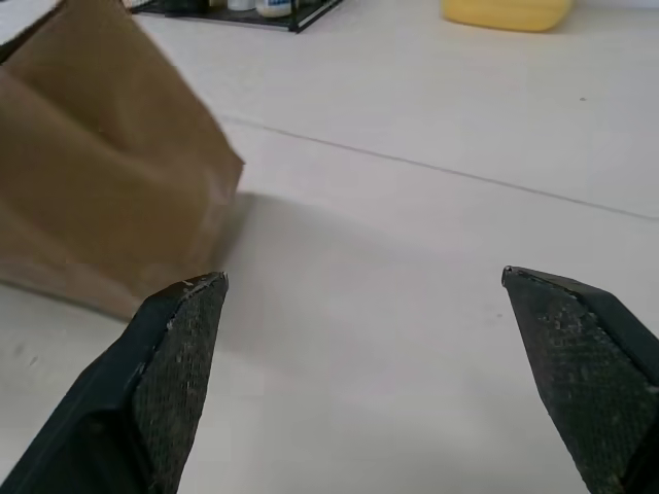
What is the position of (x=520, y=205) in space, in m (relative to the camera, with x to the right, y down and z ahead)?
(0.117, -0.024, 0.244)

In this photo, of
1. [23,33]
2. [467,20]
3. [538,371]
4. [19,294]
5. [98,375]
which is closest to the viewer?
[98,375]

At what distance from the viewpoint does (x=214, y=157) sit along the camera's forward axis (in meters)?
0.22

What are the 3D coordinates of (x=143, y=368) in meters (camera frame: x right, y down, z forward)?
(-0.028, 0.019, 0.061)

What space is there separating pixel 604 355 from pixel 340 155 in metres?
0.25

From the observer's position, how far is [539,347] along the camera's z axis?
0.284ft

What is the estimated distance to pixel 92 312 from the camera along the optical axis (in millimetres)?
204

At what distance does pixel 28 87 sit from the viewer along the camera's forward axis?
13.5cm

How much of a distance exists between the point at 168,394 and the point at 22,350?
0.583 feet

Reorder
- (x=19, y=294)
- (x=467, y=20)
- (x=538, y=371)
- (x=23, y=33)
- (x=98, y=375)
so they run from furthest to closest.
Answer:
1. (x=467, y=20)
2. (x=19, y=294)
3. (x=23, y=33)
4. (x=538, y=371)
5. (x=98, y=375)

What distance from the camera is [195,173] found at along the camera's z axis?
203mm

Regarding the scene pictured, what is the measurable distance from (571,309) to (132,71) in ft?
0.58

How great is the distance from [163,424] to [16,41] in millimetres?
144

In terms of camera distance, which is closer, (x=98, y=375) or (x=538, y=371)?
(x=98, y=375)

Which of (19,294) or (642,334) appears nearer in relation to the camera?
(642,334)

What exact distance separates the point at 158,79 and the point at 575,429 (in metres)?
0.19

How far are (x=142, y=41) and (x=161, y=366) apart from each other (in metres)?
0.16

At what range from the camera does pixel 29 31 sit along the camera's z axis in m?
0.14

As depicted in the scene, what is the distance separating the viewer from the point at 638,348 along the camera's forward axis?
63 millimetres

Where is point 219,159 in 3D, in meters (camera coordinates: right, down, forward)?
(-0.059, -0.048, 0.223)

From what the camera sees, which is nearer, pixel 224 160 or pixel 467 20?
pixel 224 160

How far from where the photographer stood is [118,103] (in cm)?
16.3

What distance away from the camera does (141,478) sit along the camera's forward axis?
61 mm
